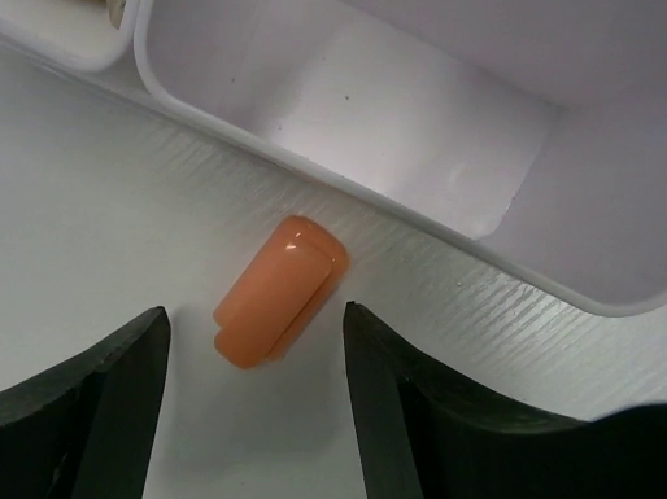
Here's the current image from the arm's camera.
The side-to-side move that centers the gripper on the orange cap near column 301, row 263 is 0.013 metres right.
